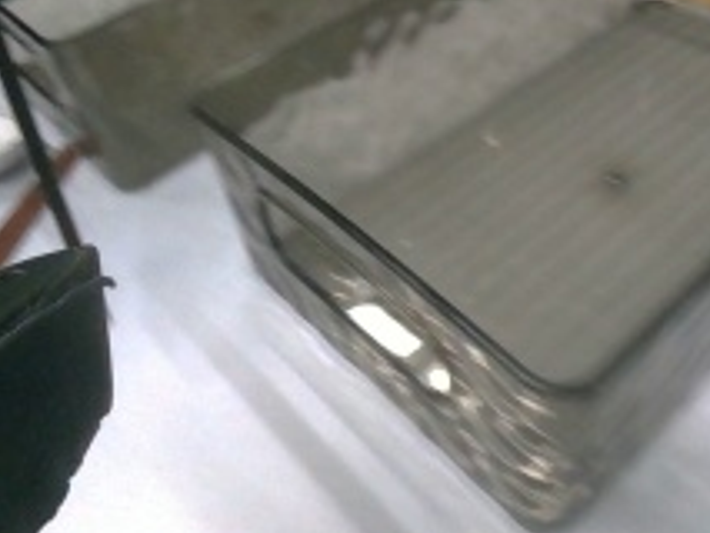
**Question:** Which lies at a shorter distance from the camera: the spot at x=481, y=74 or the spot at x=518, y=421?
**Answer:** spot at x=518, y=421

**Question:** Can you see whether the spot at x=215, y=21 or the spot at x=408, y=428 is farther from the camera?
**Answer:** spot at x=215, y=21

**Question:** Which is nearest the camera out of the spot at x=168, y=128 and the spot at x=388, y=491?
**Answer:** spot at x=388, y=491

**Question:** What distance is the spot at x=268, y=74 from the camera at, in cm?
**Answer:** 24.2

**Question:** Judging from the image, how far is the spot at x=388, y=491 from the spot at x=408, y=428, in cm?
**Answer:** 2.1

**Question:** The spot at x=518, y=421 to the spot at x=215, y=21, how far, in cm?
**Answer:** 21.3

